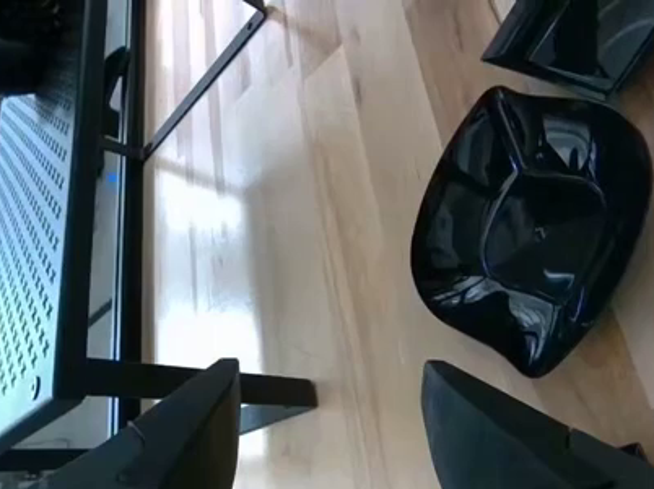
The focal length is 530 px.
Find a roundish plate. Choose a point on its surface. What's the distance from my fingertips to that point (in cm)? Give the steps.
Where the fingertips would meet: at (341, 390), depth ≈ 11.0 cm
Roundish plate: at (532, 228), depth ≈ 18.4 cm
Ahead = object depth − fingertip depth = 18.4 − 11.0 = 7.4 cm
Right of the fingertips ≈ 7.4 cm
Down from the fingertips ≈ -4.3 cm
Distance = √(ahead² + right² + down²) = √(7.4² + 7.4² + (-4.3)²) = 11.3 cm
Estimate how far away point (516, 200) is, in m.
0.191
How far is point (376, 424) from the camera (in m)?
0.252
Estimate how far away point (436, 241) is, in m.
0.213
